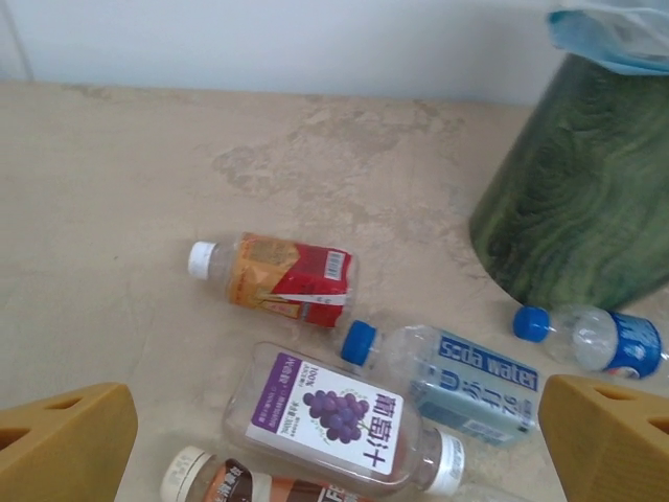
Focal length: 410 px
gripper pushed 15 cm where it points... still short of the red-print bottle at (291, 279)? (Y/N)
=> Y
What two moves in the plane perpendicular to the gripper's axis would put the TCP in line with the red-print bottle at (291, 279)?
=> left: 3.2 cm / down: 8.4 cm
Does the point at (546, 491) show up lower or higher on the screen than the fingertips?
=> lower
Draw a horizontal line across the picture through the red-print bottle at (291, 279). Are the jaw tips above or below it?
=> below
